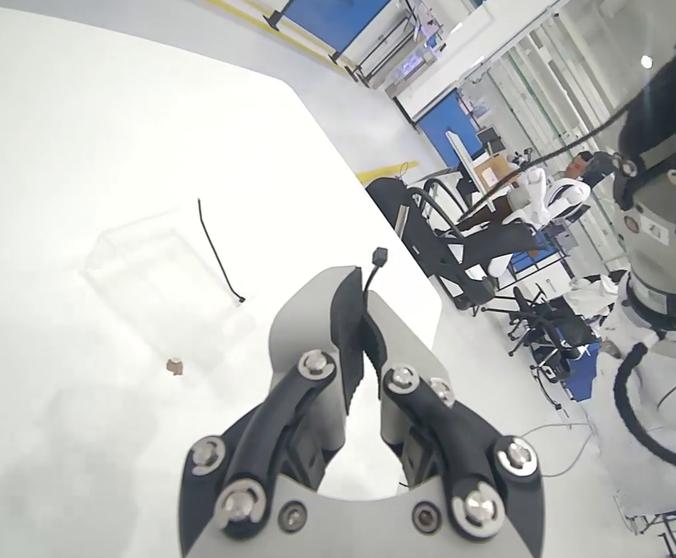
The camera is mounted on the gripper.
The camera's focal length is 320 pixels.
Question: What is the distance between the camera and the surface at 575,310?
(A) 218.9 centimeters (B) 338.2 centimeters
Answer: B

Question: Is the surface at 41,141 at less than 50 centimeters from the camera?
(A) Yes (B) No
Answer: A

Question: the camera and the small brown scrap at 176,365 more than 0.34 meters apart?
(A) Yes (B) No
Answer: B

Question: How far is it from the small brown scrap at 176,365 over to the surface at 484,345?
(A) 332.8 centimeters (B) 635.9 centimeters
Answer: A

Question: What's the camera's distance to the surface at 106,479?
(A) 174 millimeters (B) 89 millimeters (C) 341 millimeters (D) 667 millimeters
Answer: A

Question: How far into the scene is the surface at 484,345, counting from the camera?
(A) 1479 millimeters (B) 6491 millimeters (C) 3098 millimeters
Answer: C

